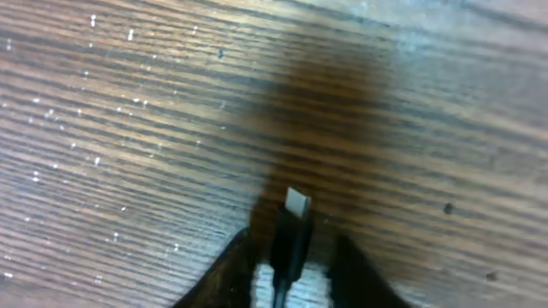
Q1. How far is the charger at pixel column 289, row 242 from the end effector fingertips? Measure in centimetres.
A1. 0.4 centimetres from the fingertips.

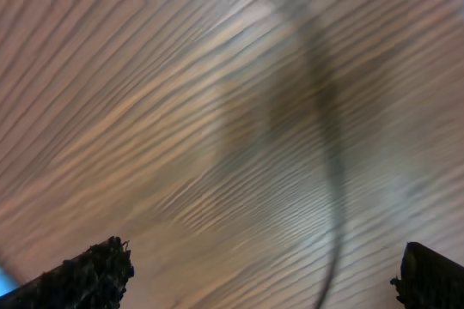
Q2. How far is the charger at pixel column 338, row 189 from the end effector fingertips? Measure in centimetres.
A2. 12.3 centimetres from the fingertips.

